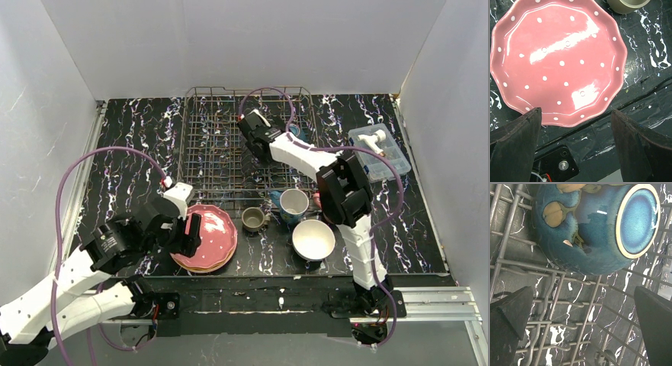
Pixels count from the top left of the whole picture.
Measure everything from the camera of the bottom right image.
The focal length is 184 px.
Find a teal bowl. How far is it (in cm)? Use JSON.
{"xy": [596, 218], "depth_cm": 13.2}
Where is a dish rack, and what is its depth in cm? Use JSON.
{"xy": [490, 226], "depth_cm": 14.8}
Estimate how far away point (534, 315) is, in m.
0.199
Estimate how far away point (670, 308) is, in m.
0.093
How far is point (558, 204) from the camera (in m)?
0.137
